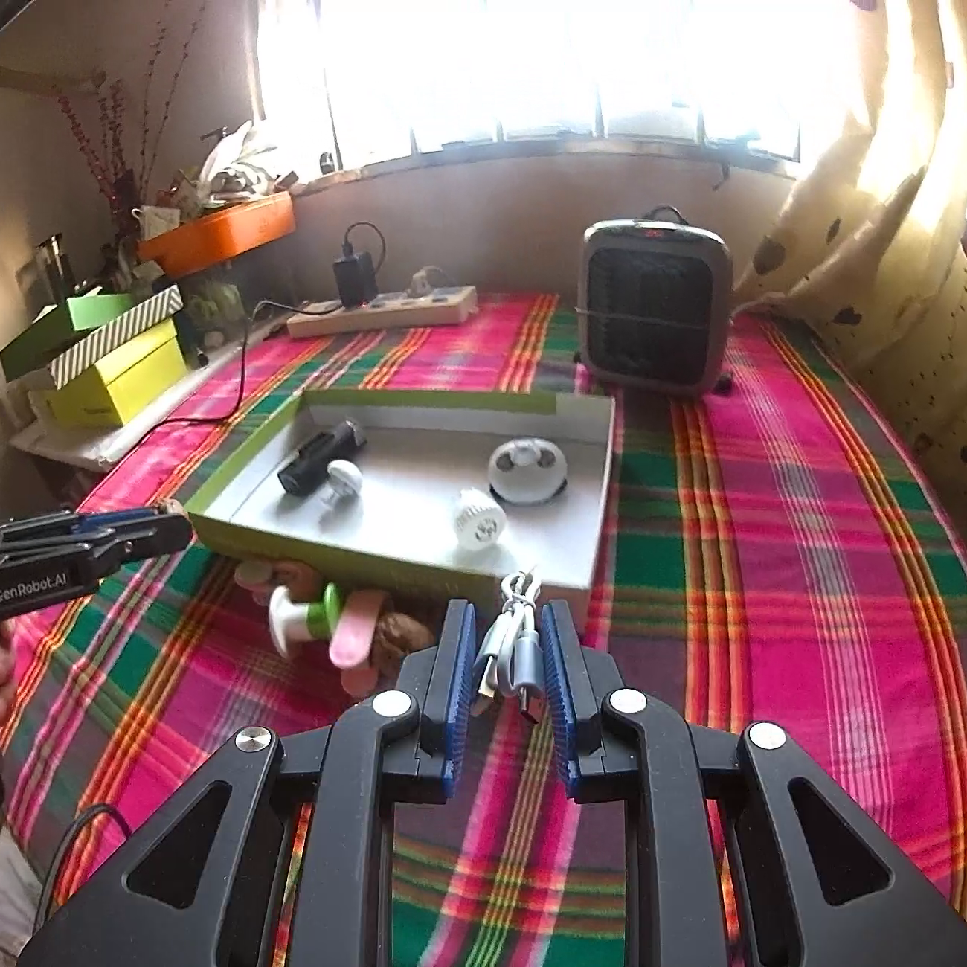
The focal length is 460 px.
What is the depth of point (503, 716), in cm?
17.2
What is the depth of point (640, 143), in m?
0.444
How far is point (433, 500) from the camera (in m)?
0.271
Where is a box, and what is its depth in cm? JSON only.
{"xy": [429, 448], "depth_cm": 31.1}
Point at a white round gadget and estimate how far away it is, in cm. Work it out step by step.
Pixel: (528, 471)
Opposite edges: (488, 471), (567, 471)
Size in the image = 567 − 488 = 79 px
True size ≈ 4.5 cm
Distance = focal length × true size ÷ size in the image = 460 × 4.5 ÷ 79 = 26.2 cm
